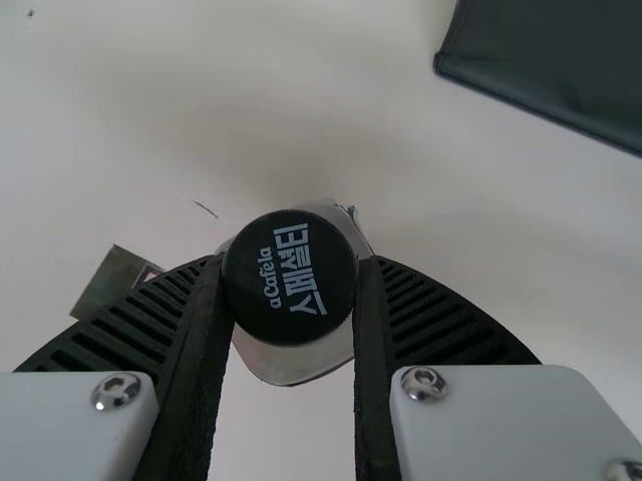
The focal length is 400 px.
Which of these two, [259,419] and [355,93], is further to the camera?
[355,93]

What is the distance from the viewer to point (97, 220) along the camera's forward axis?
30.2 centimetres

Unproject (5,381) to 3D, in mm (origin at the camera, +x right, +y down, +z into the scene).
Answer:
(-52, 23, 64)

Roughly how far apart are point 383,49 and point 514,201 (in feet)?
0.553

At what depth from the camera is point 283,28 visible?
34.3 centimetres

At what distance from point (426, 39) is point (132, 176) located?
0.273 meters

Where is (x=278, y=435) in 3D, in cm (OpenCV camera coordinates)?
(-2.9, 13.2, 26.4)

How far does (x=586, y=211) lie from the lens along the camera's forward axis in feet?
0.990

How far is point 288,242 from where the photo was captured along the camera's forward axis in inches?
4.37

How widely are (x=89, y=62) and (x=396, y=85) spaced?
264mm

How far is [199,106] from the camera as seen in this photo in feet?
1.065

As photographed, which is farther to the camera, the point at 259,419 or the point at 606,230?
the point at 606,230

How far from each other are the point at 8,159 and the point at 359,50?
303 mm

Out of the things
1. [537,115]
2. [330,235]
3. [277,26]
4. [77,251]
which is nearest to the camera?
[330,235]

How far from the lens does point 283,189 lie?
0.306 metres

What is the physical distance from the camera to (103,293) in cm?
28.9

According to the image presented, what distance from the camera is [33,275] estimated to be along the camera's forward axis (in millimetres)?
292
